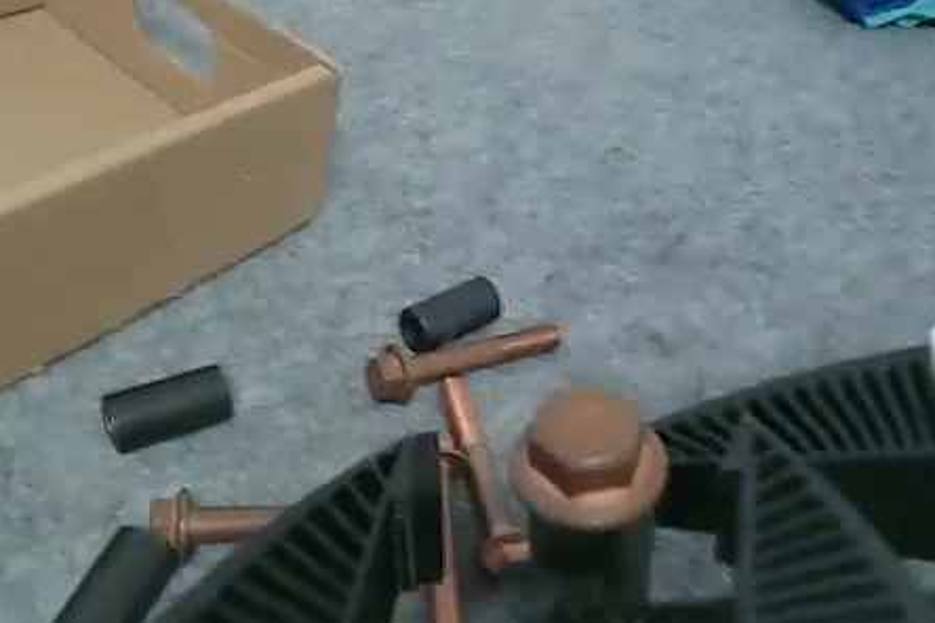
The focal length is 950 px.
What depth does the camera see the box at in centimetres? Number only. 24.9
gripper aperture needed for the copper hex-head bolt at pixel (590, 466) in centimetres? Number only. 2.0
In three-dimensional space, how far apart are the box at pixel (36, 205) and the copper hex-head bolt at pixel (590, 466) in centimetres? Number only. 19.0
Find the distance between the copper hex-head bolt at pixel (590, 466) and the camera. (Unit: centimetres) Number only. 12.1
